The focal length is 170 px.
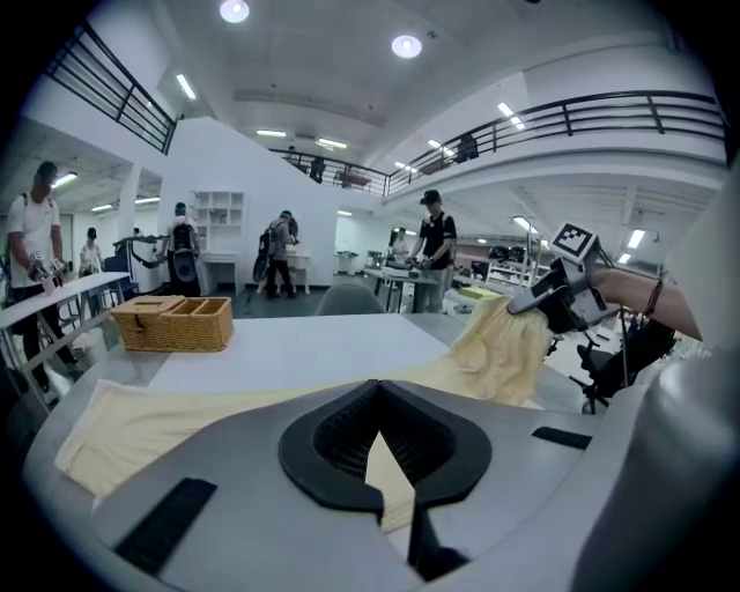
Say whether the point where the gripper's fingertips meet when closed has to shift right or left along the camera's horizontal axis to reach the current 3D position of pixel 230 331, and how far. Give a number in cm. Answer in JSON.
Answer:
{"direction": "left", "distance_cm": 38.4}

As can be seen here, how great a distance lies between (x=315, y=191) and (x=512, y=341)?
13.452 feet

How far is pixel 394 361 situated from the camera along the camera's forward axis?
1.335ft

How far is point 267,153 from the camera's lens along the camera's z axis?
260.2cm

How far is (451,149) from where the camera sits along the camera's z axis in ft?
9.902

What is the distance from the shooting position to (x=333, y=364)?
14.27 inches

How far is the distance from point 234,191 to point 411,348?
13.049 ft

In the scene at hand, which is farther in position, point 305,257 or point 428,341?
point 305,257

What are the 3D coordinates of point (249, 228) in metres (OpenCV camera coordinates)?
(-2.457, -1.288, 2.857)

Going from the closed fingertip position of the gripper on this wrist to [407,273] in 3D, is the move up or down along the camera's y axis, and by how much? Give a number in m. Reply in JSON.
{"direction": "up", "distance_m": 0.276}

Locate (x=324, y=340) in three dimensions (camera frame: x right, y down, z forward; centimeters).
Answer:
(-13.8, 12.5, 45.5)

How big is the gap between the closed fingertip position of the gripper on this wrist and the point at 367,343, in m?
0.369

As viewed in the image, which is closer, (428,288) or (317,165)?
(428,288)

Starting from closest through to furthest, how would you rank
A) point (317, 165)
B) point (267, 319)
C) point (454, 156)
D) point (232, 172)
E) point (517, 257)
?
1. point (267, 319)
2. point (517, 257)
3. point (232, 172)
4. point (454, 156)
5. point (317, 165)

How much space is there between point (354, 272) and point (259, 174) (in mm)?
4516

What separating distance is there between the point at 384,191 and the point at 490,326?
6201 millimetres

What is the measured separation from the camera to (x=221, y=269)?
9.366 feet

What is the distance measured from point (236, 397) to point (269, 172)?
4.082m

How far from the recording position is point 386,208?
5.199 m

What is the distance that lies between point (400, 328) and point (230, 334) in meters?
0.511

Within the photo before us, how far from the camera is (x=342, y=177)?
190.56 inches

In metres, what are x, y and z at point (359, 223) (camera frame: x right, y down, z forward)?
(-0.616, -2.658, 6.285)

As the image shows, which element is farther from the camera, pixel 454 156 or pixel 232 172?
pixel 454 156

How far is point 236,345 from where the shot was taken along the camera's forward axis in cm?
35.3

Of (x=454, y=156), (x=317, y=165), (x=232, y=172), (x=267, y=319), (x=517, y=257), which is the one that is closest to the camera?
(x=267, y=319)

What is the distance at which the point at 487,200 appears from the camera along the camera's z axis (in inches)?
116.88

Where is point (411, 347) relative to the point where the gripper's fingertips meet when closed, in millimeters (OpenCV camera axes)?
(92, 96, 365)
